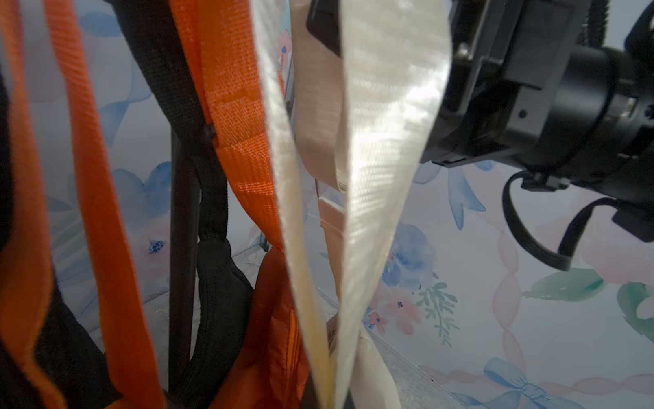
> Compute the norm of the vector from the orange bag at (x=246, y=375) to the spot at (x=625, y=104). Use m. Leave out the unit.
0.342
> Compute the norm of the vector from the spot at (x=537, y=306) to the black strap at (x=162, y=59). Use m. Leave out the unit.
0.517
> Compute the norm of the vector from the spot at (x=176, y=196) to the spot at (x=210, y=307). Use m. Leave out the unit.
0.119
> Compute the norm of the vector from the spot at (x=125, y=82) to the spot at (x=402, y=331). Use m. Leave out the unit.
0.584
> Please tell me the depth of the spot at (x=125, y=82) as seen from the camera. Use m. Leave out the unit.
0.316
